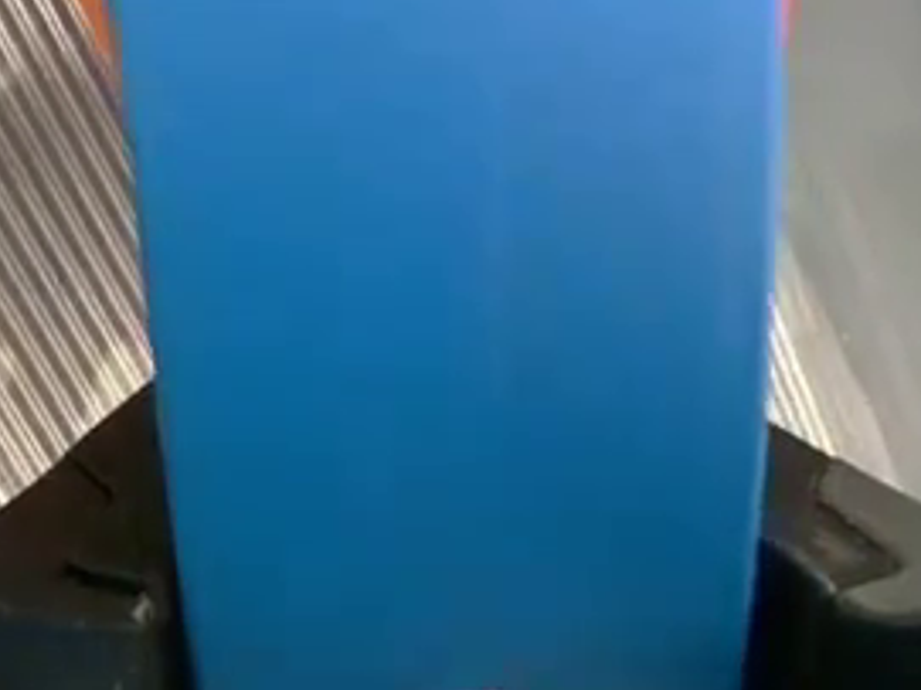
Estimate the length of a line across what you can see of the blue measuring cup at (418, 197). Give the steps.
Actual size ≈ 3.3 cm
Opposite edges: (137, 197), (776, 197)
Size in pixels = 776 − 137 = 639 px
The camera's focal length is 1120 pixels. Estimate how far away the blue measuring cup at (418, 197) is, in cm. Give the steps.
Distance from the camera = focal length × actual size / size in pixels = 1120 × 3.3 / 639 = 5.8 cm
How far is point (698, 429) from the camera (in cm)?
6.0
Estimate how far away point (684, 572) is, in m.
0.062
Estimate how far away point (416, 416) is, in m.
0.060
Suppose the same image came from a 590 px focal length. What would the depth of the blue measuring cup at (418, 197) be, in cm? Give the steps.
Distance from the camera = focal length × actual size / size in pixels = 590 × 3.3 / 639 = 3.0 cm
